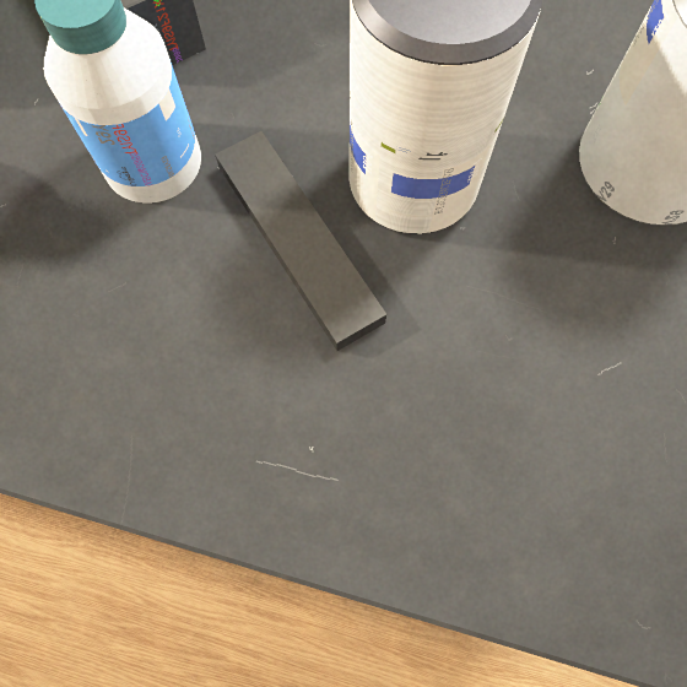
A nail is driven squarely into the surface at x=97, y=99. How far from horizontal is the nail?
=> 31°
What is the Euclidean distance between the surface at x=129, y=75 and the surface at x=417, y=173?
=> 122 millimetres
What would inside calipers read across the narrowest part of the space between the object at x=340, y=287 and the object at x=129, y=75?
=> 10 millimetres
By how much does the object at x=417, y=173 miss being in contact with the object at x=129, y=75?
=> 77 millimetres
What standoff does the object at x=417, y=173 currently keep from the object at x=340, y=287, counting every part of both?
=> 21 millimetres
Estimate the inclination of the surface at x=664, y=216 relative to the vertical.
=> 0°
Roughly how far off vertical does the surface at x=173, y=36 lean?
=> 0°
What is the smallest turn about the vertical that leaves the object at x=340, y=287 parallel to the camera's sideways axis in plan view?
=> 59°
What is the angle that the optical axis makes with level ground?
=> 70°
